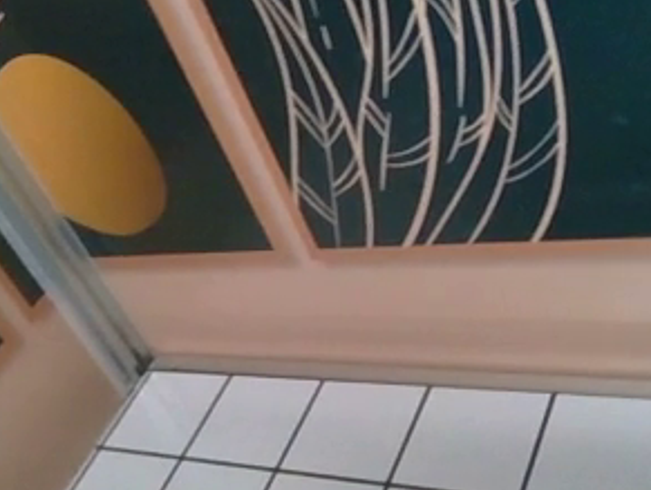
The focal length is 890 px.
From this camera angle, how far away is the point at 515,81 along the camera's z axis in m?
0.552

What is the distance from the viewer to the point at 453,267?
2.199 feet

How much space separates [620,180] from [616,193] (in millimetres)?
11

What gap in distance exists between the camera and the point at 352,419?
0.709 metres

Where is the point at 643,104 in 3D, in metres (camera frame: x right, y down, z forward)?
(0.180, -0.078, 0.529)

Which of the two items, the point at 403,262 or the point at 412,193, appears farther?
the point at 403,262

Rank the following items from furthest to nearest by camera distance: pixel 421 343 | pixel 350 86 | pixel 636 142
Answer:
pixel 421 343, pixel 350 86, pixel 636 142

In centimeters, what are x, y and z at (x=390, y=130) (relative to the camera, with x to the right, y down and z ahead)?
(4.3, -7.4, 61.2)

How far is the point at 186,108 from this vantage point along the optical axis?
672mm

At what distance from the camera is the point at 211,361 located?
0.849 m

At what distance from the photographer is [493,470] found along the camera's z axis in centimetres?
61.8

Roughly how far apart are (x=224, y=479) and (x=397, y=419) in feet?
0.492

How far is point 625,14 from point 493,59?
7.8 centimetres

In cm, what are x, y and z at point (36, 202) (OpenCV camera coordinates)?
(-26.7, -3.9, 81.2)

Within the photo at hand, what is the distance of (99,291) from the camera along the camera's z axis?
0.868m

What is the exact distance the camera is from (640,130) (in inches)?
21.23

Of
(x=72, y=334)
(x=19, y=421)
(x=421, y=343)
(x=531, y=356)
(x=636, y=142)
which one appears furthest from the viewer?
(x=72, y=334)

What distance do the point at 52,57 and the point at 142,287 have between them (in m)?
0.246

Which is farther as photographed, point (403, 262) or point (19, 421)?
point (19, 421)

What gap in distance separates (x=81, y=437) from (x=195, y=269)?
201mm

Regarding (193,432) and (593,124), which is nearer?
(593,124)

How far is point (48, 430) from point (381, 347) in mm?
339

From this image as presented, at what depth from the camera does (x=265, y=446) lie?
0.722 meters
